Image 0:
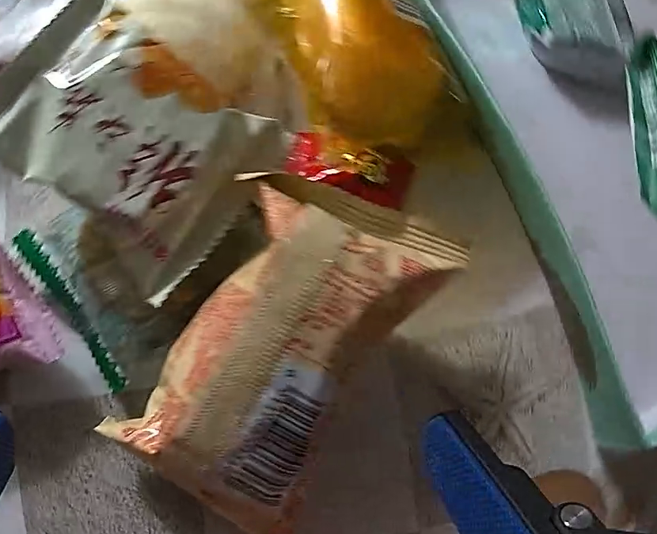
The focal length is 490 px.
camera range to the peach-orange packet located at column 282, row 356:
10.9cm
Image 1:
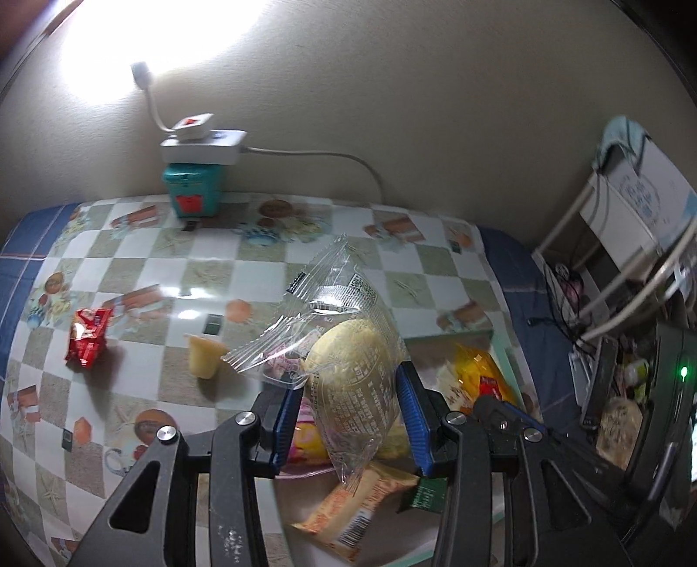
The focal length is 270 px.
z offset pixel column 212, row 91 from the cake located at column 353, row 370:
14.0cm
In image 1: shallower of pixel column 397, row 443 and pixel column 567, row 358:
pixel column 397, row 443
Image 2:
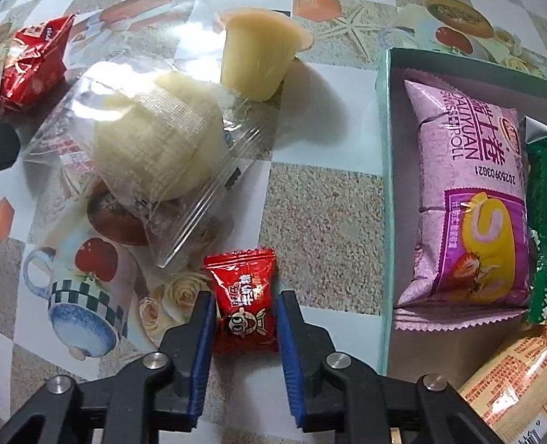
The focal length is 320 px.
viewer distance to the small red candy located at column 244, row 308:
11.7cm
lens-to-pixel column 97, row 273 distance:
13.9cm
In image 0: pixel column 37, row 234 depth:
16.2cm
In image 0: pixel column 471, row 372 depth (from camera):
15.4cm
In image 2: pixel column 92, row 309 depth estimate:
13.5cm
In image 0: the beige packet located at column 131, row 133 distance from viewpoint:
12.2cm
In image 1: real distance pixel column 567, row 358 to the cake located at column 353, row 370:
50.3cm
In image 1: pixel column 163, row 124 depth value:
26.1cm
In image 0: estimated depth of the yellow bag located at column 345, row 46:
14.5cm
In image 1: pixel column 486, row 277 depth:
42.0cm
